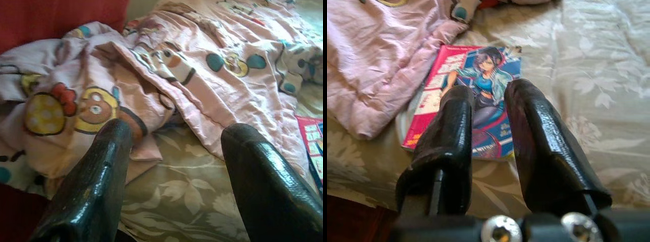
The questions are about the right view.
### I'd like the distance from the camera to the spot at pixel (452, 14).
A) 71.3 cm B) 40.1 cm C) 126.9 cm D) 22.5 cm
B

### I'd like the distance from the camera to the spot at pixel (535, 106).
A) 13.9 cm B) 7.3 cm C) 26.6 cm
B

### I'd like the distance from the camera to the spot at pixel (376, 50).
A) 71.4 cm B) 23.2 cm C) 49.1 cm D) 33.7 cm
D

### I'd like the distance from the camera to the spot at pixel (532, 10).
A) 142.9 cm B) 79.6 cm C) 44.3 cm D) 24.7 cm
C

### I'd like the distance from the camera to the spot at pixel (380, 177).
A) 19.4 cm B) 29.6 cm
B

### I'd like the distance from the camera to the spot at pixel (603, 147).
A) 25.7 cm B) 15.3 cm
A

